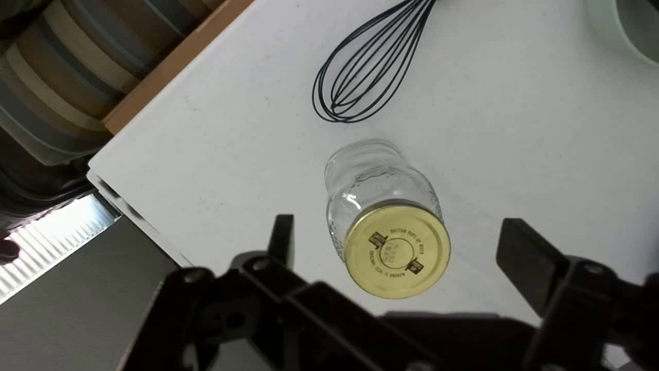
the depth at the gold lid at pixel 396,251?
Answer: About 231 millimeters.
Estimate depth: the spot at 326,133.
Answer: About 391 millimeters.
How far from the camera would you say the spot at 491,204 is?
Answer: About 414 millimeters.
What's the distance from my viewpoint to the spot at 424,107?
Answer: About 383 millimeters.
